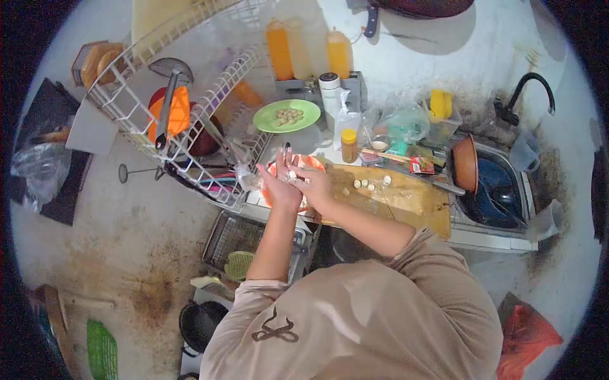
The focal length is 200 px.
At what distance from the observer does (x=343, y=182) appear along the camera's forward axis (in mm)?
560

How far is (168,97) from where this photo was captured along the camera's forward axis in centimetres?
29.4

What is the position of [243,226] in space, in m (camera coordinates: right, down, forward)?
(-0.311, 0.148, 0.890)

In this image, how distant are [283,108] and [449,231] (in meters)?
0.632

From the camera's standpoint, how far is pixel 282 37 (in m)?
0.452

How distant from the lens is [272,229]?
1.272ft

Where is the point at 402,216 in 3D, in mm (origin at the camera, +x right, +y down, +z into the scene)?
(255, 60, 487)

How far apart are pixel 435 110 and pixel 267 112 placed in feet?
1.794

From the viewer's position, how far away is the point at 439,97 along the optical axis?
0.446 meters

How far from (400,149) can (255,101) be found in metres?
0.597

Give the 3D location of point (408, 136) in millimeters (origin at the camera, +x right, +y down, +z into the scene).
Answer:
(299, -178, 515)

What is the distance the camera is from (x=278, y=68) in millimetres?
564

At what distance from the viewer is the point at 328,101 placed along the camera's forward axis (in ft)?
1.889

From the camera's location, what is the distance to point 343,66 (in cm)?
52.0

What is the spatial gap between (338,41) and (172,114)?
490 millimetres

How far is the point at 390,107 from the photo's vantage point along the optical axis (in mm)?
538

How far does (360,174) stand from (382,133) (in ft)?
0.598

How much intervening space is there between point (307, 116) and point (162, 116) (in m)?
0.400
